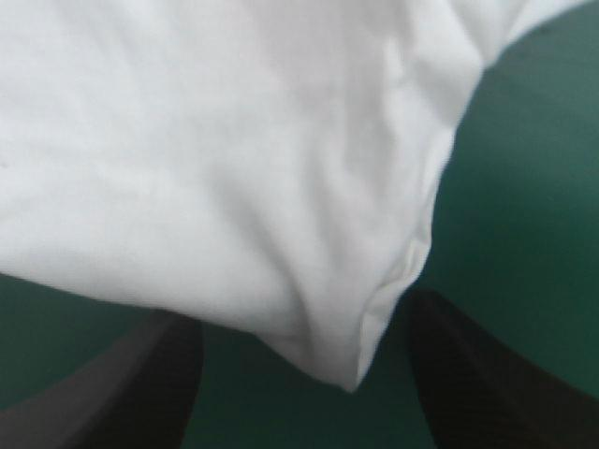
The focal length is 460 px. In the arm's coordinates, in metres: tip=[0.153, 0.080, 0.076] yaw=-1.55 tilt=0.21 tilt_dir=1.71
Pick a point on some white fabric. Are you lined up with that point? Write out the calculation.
White fabric: pixel (227, 163)
Where the gripper would land: (303, 324)
Error right in the picture ≈ -0.020 m
Error up in the picture ≈ 0.042 m
Picture right, in the arm's axes = (cos(yaw), sin(yaw)) = (cos(-1.55), sin(-1.55)) = (0.021, -1.000)
Picture up, in the arm's axes = (-sin(yaw), cos(yaw)) = (1.000, 0.021)
Move = error right × picture right + error up × picture up = -0.020 × (0.021, -1.000) + 0.042 × (1.000, 0.021) = (0.042, 0.021) m
New position = tip + move = (0.153, 0.080) + (0.042, 0.021) = (0.195, 0.101) m
Length of the move = √(0.042² + 0.021²) = 0.047 m
Lined up (within 0.02 m)? 0.047 ≥ 0.02, so no
